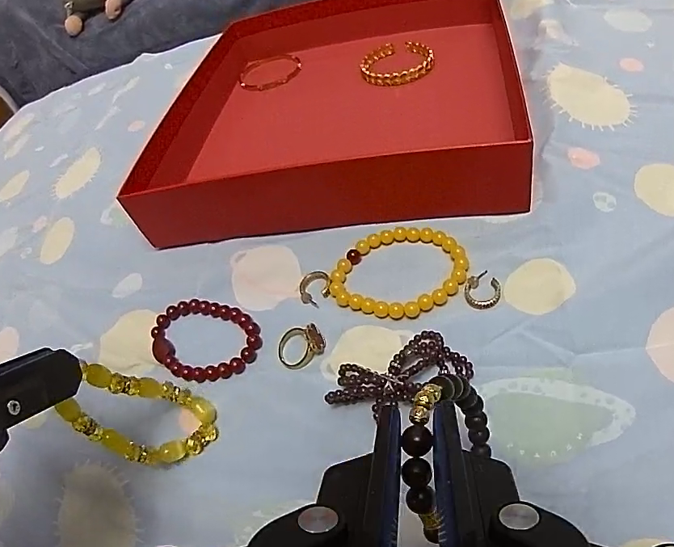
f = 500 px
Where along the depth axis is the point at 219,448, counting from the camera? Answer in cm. 22.5 centimeters.
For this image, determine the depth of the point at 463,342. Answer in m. 0.221 meters.
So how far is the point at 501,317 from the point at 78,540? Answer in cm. 24.9 centimeters.
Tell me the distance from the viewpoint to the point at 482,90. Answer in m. 0.329 meters.
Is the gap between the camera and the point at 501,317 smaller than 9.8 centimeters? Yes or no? No.
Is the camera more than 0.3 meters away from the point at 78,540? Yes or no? No.
